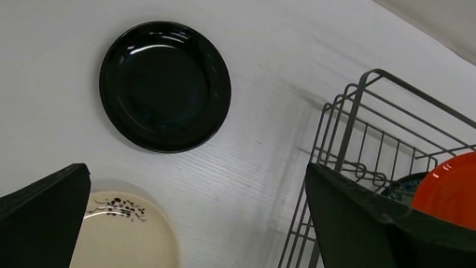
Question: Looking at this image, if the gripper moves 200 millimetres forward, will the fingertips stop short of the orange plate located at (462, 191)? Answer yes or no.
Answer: no

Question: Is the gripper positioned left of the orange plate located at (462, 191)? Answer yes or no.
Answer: yes

